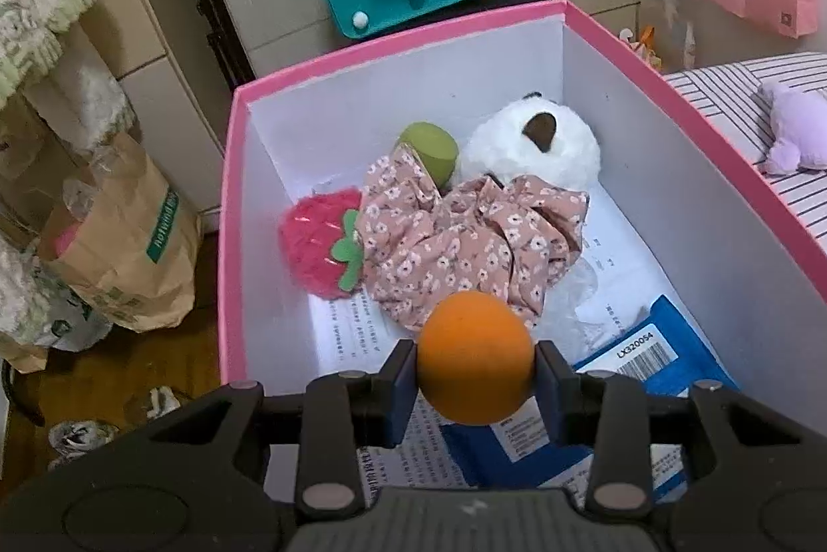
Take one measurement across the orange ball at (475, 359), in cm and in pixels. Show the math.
Real size ≈ 4.2 cm
Edge pixels: (475, 291), (475, 425)
Size in the image = 425 - 291 = 134 px
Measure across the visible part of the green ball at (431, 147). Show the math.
Real size ≈ 3.8 cm
Edge pixels: (410, 124), (452, 170)
Size in the image = sqrt((452 - 410)^2 + (170 - 124)^2) = 62 px
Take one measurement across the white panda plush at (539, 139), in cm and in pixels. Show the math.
Real size ≈ 7.2 cm
Edge pixels: (471, 135), (598, 144)
Size in the image = sqrt((598 - 471)^2 + (144 - 135)^2) = 127 px
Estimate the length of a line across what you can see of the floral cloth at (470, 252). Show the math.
Real size ≈ 8.9 cm
Edge pixels: (356, 225), (563, 274)
Size in the image = sqrt((563 - 356)^2 + (274 - 225)^2) = 213 px
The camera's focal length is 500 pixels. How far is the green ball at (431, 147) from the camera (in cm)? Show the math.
Distance from the camera = focal length * real size / size in the image = 500 * 3.8 / 62 = 30.6 cm
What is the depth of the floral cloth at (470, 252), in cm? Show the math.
Distance from the camera = focal length * real size / size in the image = 500 * 8.9 / 213 = 20.9 cm
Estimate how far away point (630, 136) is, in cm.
25.7
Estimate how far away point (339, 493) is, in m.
0.060
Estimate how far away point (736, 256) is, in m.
0.196
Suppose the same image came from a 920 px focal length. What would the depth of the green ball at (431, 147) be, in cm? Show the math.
Distance from the camera = focal length * real size / size in the image = 920 * 3.8 / 62 = 56.4 cm
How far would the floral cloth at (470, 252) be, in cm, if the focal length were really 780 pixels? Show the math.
Distance from the camera = focal length * real size / size in the image = 780 * 8.9 / 213 = 32.6 cm
